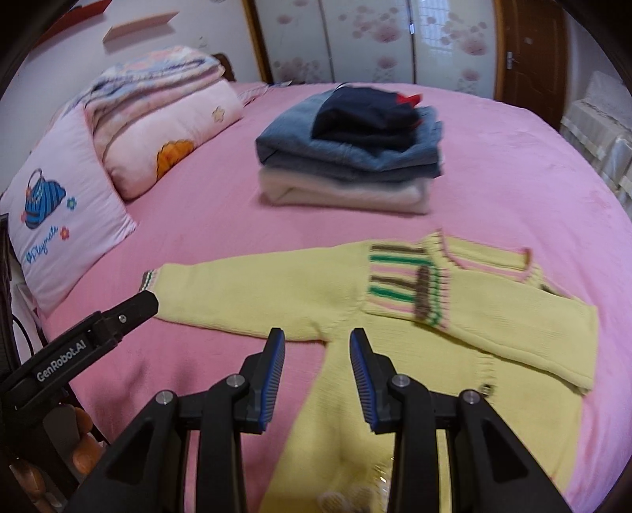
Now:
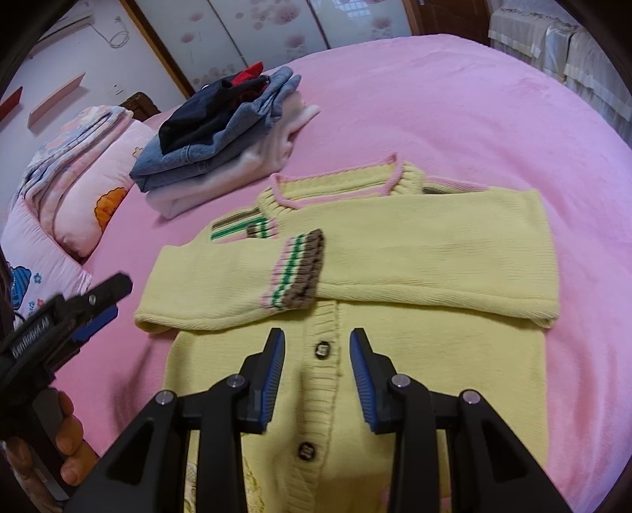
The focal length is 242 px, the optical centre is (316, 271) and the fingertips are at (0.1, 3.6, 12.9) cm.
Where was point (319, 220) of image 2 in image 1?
[484, 286]
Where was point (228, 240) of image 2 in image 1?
[392, 269]
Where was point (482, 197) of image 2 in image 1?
[569, 303]
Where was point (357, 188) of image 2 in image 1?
[500, 266]
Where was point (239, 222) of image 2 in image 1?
[404, 256]
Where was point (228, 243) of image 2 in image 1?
[393, 272]
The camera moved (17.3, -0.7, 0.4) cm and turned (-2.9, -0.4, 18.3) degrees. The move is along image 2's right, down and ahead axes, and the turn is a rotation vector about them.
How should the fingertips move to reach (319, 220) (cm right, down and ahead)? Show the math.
Match in image 1: (484, 286)
Lens distortion: too large to triangulate
Estimated depth ≈ 20.8 cm
Right of the camera = (x − centre x) × depth ÷ focal length = (319 − 316) × 20.8 ÷ 242 = 0.3 cm
Down from the camera = (y − centre y) × depth ÷ focal length = (220 − 271) × 20.8 ÷ 242 = -4.4 cm
From the fingertips = (right, down, depth) − fingertips = (0.3, -4.4, 20.8) − (0.1, 3.6, 12.9) = (0.2, -8.0, 7.9) cm
Would the fingertips close on that exact spot? no
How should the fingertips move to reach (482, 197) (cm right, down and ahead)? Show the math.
Match in image 1: (569, 303)
Lens distortion: too large to triangulate
Estimated depth ≈ 16.6 cm
Right of the camera ≈ 14.3 cm
Down from the camera ≈ -6.3 cm
From the fingertips = (right, down, depth) − fingertips = (14.3, -6.3, 16.6) − (0.1, 3.6, 12.9) = (14.2, -9.9, 3.7) cm
Would the fingertips close on that exact spot? no
